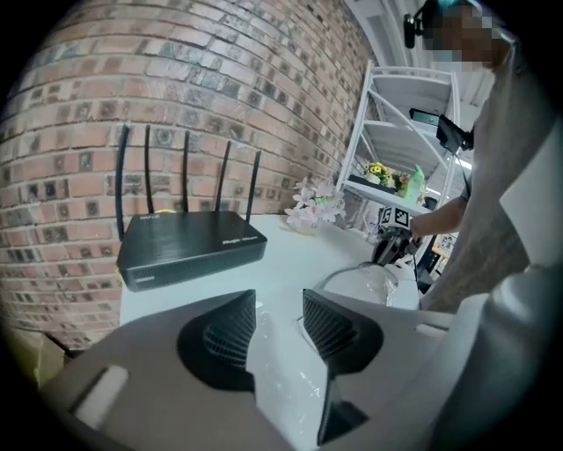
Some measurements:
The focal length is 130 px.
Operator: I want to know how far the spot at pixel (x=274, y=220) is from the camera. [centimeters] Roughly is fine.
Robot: about 53 cm
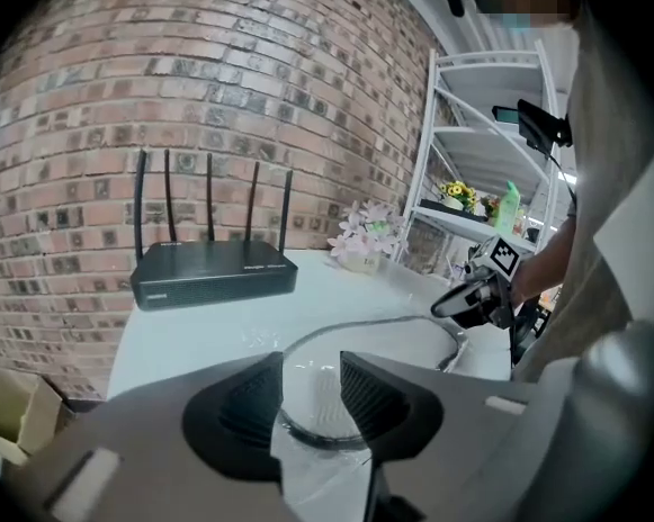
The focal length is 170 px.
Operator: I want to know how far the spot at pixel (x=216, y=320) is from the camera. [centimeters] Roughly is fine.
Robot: about 18 cm
